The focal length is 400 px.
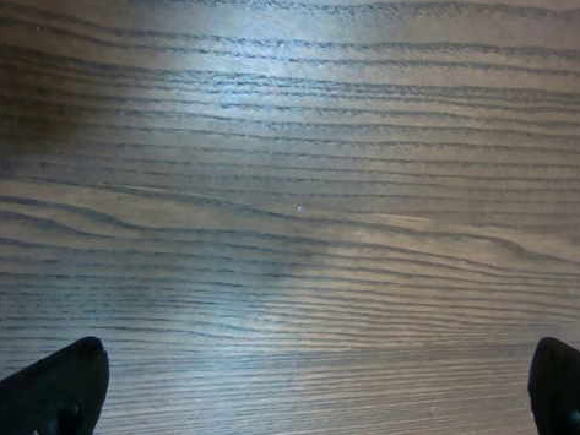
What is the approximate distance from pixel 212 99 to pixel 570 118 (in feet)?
0.57

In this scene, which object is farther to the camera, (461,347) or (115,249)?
(461,347)

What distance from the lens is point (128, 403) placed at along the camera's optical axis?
0.17 metres

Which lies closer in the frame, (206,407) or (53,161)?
(53,161)

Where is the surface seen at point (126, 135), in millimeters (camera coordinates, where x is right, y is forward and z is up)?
(-54, 136, 27)

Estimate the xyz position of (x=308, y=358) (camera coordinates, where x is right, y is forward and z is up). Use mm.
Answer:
(9, 194, -69)

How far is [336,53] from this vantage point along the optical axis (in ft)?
0.48

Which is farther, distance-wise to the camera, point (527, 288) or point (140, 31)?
point (527, 288)

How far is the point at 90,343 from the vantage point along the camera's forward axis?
0.295 ft

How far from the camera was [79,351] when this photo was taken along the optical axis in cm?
8.5

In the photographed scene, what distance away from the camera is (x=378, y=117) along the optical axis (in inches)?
6.29

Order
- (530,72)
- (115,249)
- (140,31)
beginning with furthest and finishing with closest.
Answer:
(530,72), (115,249), (140,31)

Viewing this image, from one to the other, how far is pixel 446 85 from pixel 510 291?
5.05 inches

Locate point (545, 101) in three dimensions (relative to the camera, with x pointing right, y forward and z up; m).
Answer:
(0.121, 0.181, 0.055)

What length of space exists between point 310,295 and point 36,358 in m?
0.11

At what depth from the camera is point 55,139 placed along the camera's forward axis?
131 mm

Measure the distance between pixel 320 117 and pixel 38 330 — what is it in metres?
0.13

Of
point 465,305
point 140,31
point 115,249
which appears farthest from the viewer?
point 465,305

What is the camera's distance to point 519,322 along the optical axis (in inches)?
9.17

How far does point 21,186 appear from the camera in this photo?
13.3cm

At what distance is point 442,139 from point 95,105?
13.6cm

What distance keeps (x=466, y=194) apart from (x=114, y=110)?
15.3 cm

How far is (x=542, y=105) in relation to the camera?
7.14 inches
